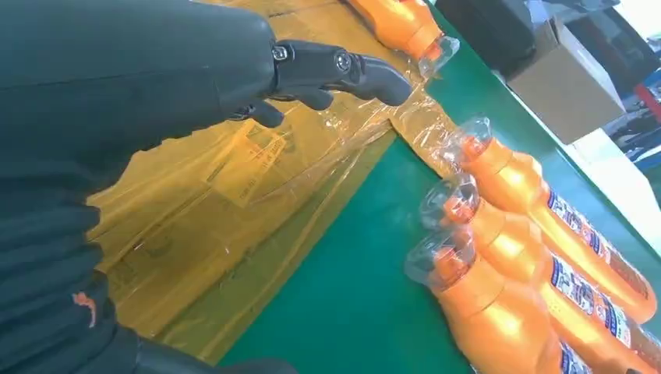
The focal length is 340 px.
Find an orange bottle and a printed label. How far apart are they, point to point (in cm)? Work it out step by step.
Orange bottle: at (506, 171), depth: about 34.8 cm
Printed label: at (593, 301), depth: about 29.4 cm
Gap across the image: about 13.0 cm
Depth gap = 34.8 - 29.4 = 5.4 cm
Distance = sqrt(gap across the image^2 + depth gap^2) = sqrt(13.0^2 + 5.4^2) = 14.1 cm
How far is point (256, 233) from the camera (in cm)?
22.2
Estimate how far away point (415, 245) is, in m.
0.309
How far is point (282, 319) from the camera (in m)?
0.205
